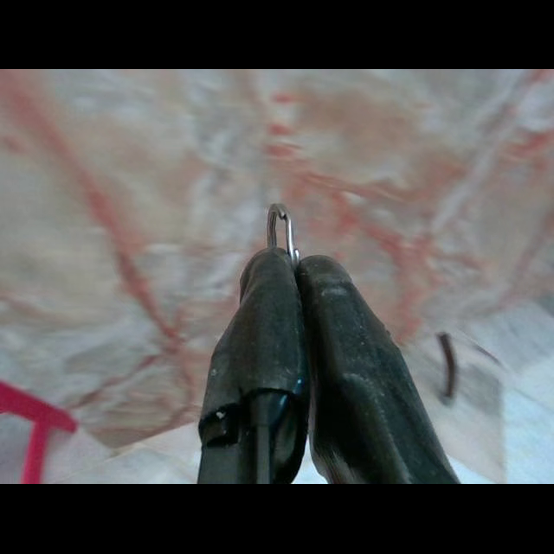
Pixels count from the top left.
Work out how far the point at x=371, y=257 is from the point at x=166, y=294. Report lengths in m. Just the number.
0.235

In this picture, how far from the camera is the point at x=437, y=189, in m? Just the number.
0.384

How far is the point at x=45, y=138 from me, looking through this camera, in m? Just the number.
0.221

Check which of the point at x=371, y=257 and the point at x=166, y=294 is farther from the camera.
point at x=371, y=257

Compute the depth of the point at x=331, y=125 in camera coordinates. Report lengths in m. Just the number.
0.287

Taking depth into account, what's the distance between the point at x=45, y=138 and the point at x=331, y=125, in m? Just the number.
0.206

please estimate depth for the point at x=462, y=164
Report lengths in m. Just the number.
0.372

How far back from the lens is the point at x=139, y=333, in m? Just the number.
0.356

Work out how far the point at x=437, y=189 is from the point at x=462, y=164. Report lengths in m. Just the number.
0.035

